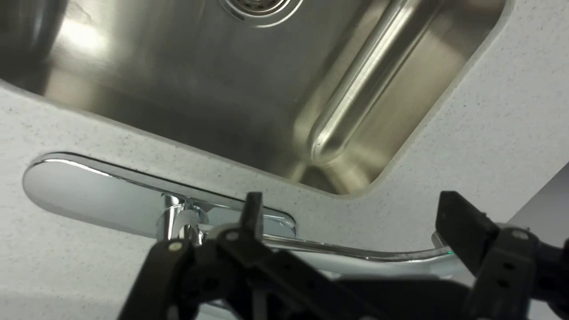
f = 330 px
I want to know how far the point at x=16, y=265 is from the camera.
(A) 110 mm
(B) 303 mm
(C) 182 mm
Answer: B
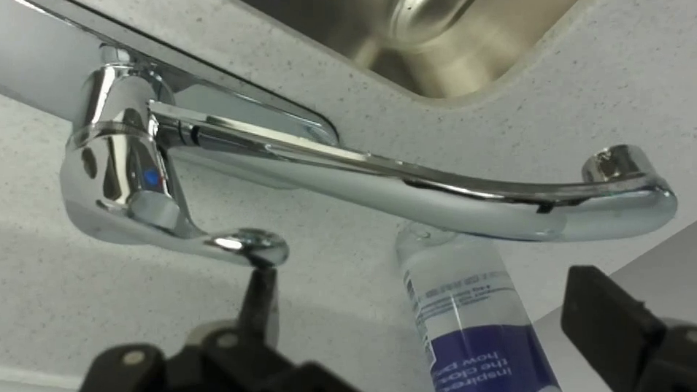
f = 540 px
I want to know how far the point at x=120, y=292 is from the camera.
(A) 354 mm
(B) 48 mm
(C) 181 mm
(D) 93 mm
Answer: A
